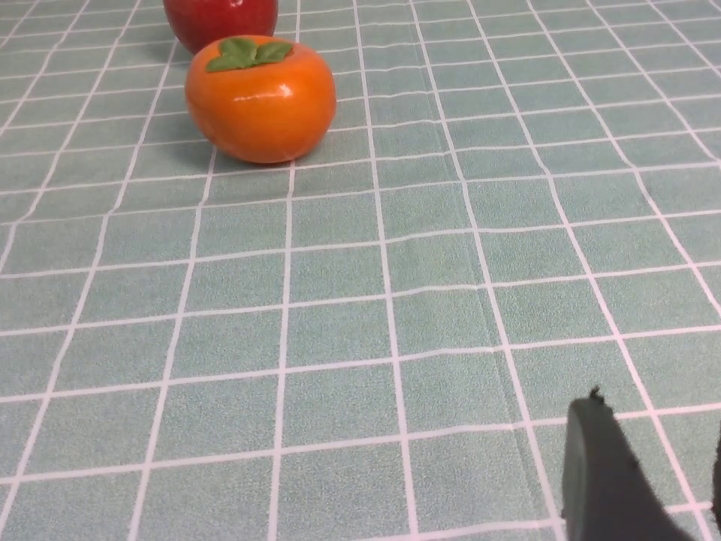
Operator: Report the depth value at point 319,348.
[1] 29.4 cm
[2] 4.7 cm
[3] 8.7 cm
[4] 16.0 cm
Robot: [1] 29.4 cm
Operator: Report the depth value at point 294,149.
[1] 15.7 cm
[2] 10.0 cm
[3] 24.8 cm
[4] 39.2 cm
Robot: [4] 39.2 cm
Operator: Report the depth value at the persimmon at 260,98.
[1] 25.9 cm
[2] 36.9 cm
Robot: [2] 36.9 cm
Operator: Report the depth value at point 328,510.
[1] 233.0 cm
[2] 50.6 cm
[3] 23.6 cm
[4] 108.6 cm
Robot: [3] 23.6 cm
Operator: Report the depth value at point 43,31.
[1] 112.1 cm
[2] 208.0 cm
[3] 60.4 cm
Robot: [3] 60.4 cm
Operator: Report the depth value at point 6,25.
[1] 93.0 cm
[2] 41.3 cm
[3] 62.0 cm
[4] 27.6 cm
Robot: [3] 62.0 cm
